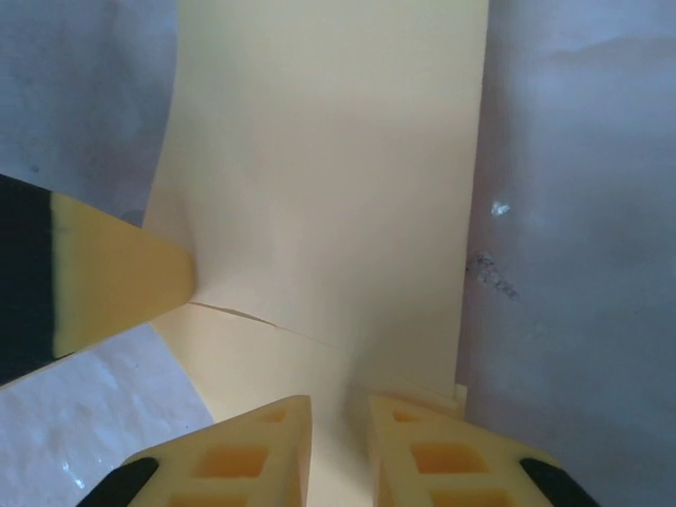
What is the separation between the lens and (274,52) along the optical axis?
107mm

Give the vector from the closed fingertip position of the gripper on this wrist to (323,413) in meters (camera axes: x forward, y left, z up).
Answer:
(0.013, 0.004, -0.005)

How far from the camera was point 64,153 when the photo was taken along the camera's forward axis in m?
0.155

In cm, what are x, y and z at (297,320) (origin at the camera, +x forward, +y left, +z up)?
(10.8, 1.1, -1.6)

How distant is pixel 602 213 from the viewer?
7.8 centimetres

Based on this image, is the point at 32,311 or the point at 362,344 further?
the point at 362,344

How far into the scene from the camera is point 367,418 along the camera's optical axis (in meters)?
0.101

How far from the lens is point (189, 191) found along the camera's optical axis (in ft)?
0.410

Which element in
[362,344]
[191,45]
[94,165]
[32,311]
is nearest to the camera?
[32,311]

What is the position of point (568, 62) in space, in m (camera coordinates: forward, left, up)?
(0.079, -0.044, 0.037)

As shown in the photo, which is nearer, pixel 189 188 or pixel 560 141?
pixel 560 141

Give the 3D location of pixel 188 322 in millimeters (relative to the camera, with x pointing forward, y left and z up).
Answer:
(132, 48, -21)

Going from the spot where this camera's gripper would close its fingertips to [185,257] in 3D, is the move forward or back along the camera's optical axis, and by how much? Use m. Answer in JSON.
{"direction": "forward", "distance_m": 0.026}

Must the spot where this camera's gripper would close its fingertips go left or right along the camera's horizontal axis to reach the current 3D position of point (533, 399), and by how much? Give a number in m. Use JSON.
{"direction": "right", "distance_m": 0.040}

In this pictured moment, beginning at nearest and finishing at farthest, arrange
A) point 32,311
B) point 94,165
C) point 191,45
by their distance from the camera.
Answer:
point 32,311
point 191,45
point 94,165

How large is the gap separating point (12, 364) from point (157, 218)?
6.7 centimetres

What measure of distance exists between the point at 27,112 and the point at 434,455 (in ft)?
0.633

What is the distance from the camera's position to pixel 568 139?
0.262 feet

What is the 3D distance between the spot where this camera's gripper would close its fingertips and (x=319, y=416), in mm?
16

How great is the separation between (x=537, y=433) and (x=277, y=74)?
0.344 ft

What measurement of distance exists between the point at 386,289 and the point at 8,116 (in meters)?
0.179

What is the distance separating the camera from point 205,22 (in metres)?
0.118

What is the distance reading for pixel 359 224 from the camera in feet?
0.324

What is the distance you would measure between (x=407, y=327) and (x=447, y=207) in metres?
0.028

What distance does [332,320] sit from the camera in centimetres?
10.3

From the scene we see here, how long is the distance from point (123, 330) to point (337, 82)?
7.5 cm
